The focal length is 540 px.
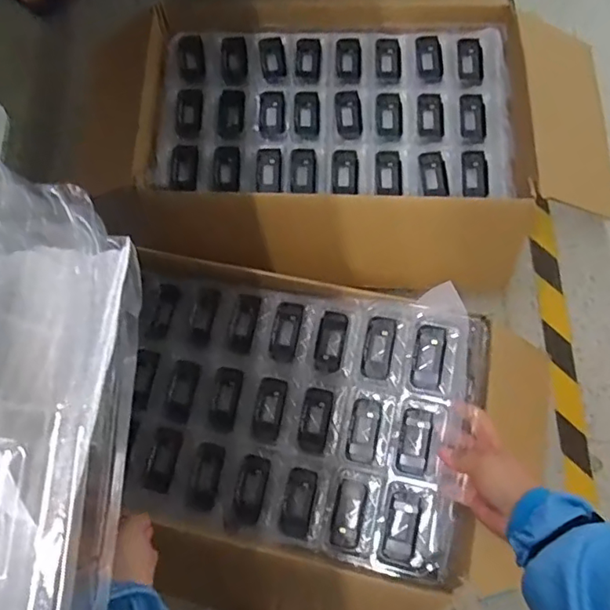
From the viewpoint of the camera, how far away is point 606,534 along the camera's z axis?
0.437 metres

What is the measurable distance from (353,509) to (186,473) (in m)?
0.206

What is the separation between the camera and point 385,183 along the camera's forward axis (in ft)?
2.509

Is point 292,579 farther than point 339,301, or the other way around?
point 339,301

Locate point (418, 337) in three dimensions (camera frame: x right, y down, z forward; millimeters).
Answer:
(133, 38, 641)

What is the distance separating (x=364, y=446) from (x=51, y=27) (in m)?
1.016

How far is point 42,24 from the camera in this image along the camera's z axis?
1067 mm

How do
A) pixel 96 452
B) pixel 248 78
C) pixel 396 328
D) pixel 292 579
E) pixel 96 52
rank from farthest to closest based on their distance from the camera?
pixel 96 52, pixel 248 78, pixel 396 328, pixel 292 579, pixel 96 452

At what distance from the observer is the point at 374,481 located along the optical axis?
0.621m

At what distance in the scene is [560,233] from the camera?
955 millimetres

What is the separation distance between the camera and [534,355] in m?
0.703

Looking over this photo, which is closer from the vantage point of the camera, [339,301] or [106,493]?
[106,493]

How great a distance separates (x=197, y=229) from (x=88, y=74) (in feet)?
1.945

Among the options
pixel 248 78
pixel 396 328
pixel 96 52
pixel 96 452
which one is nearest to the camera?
pixel 96 452

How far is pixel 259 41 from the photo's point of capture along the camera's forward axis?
2.703 feet

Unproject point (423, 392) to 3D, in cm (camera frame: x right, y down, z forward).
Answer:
(13.5, 10.0, 62.5)

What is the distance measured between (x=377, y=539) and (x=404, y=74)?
25.15 inches

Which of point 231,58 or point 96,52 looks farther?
point 96,52

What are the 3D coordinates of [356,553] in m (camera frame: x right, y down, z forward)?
(0.057, 0.275, 0.603)

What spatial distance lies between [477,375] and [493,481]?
132 millimetres

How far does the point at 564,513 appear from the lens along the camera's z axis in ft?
1.588

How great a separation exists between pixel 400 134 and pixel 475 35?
20.5 cm

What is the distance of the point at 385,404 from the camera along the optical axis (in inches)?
24.98
